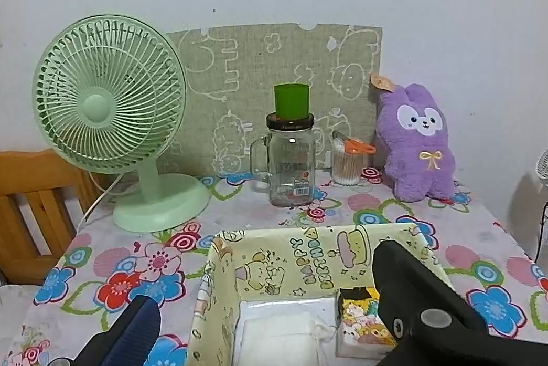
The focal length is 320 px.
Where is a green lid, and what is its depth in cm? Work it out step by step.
Location: (290, 96)
Edge pixels: (275, 101), (309, 101)
Size in the image = 309 - 275 = 34 px
Physical size ≈ 5.0 cm
Depth = focal length × physical size / size in the image = 320 × 5.0 / 34 = 47.1 cm
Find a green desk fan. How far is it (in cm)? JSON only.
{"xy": [109, 90], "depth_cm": 31.3}
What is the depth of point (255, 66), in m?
0.538
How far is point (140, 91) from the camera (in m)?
0.331
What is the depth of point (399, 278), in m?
0.087
